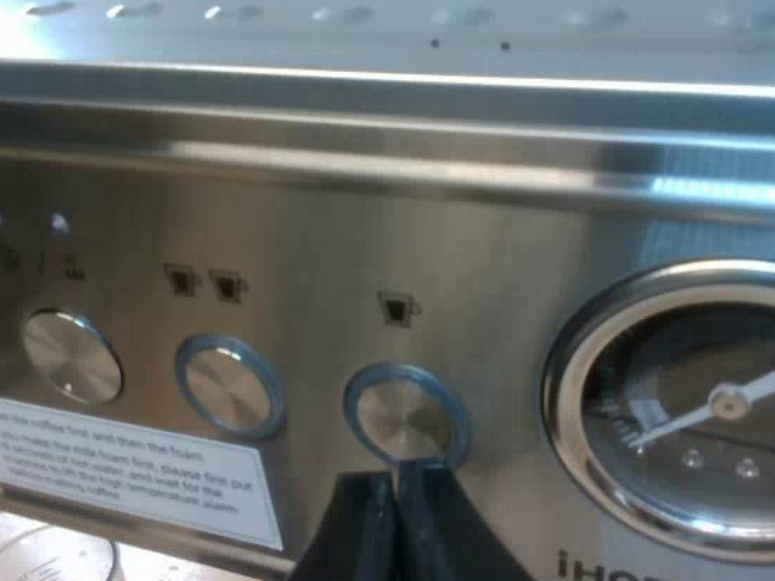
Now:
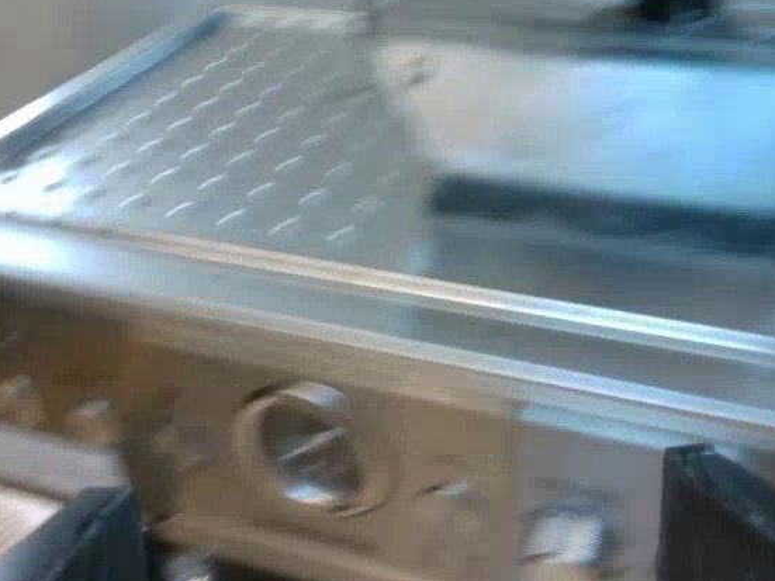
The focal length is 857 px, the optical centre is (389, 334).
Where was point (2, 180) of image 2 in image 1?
out of view
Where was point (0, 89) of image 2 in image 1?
hidden
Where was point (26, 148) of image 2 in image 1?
out of view
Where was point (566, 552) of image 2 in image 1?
out of view
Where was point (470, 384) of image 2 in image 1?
out of view
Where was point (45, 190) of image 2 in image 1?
out of view
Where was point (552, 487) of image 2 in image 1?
out of view
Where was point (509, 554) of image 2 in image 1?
out of view
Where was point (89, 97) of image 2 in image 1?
out of view
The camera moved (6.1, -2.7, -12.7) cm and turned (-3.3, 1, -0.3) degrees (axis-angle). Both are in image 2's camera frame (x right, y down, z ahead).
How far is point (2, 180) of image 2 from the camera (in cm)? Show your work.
Match in image 1: out of view, so can't triangulate
Estimated depth: about 28.6 cm
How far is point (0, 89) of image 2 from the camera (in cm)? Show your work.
Match in image 1: hidden, so can't triangulate
Estimated depth: about 82.9 cm
